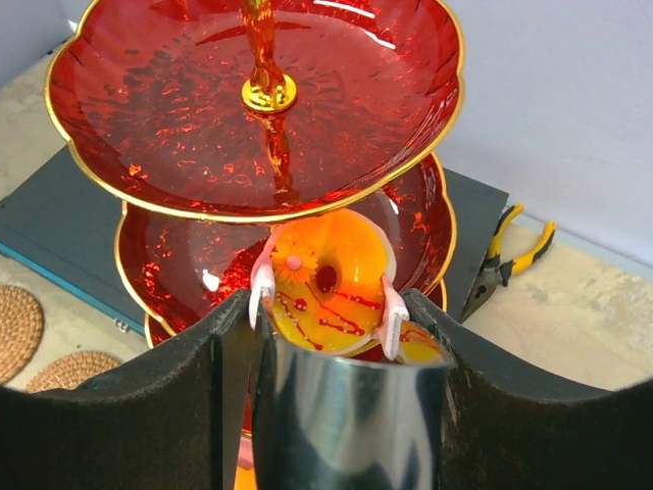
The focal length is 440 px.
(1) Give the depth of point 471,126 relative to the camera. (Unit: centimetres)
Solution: Approximately 46.0 centimetres
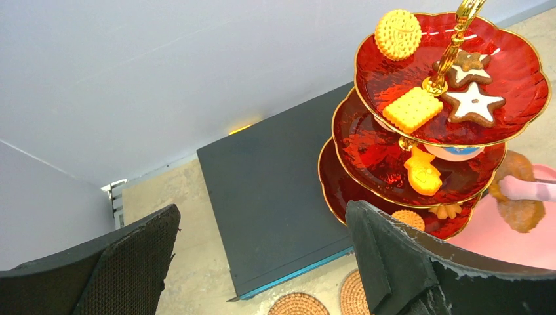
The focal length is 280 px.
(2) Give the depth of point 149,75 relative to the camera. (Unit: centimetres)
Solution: Approximately 45.1 centimetres
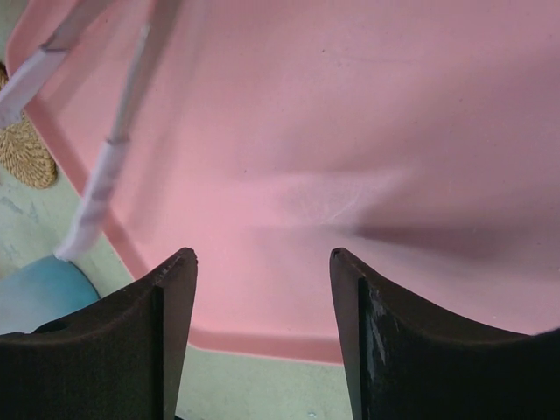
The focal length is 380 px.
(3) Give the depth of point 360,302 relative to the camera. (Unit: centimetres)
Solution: Approximately 10.4 centimetres
